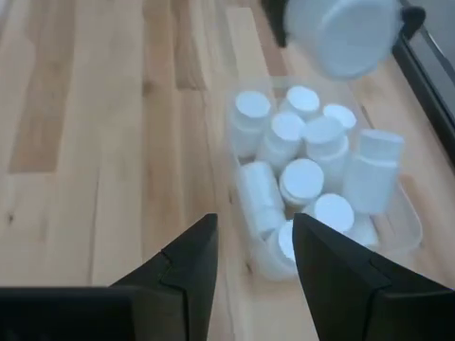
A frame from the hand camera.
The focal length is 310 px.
left/right shift for the basket at 401,223 - 0.189 m right
sensor-to-basket at 401,223 distance - 0.351 m
